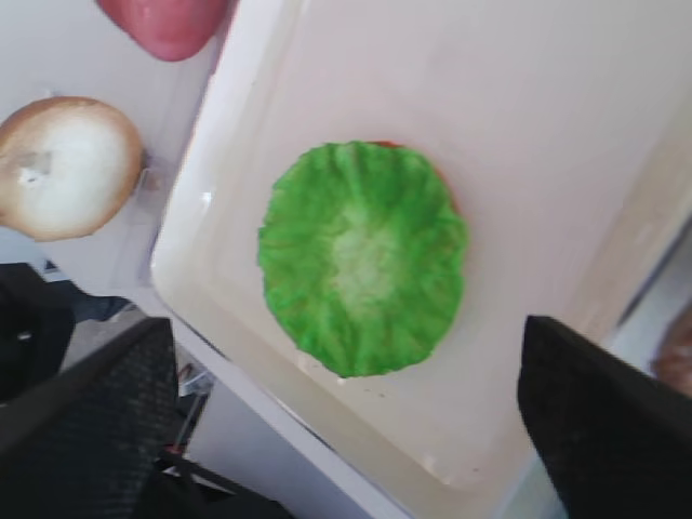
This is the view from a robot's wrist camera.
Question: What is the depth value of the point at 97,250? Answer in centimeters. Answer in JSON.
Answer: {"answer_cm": 41.0}

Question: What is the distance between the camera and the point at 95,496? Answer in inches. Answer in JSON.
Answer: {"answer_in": 3.4}

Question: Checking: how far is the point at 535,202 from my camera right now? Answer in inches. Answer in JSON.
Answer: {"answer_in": 9.5}

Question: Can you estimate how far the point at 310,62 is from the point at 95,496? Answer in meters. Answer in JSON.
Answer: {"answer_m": 0.260}

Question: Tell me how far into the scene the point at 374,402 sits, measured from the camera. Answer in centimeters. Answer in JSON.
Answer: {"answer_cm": 29.4}

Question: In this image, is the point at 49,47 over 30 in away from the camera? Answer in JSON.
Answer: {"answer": false}

